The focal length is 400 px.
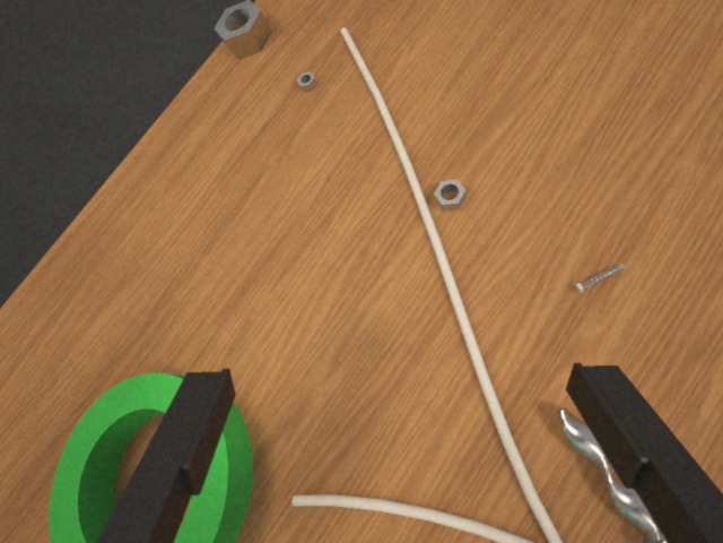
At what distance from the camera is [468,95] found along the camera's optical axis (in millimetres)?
264

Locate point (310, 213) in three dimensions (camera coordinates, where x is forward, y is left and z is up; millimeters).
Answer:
(269, 35, 40)

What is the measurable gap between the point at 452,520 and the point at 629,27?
300 millimetres

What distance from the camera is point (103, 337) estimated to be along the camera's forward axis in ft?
0.94

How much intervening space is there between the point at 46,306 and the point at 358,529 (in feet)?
0.95

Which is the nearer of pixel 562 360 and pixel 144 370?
pixel 562 360

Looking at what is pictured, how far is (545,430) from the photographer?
0.19 metres

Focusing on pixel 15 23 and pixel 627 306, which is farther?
pixel 15 23

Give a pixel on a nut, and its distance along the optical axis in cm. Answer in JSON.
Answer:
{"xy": [446, 188], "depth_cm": 24.0}

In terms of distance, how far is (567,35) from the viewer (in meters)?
0.26

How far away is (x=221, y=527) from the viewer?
19.6 centimetres

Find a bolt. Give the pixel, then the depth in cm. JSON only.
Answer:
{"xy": [598, 278], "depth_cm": 20.0}

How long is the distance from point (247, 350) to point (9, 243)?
48.5 centimetres

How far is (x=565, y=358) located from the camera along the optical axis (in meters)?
0.20

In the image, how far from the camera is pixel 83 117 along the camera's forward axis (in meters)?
0.52

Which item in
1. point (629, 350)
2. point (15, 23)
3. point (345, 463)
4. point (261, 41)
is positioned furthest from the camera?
point (15, 23)

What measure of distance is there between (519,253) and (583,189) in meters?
0.05

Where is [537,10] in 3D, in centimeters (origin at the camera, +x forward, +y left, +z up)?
(27.1, -12.0, 17.8)

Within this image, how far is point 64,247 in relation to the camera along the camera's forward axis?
0.33m
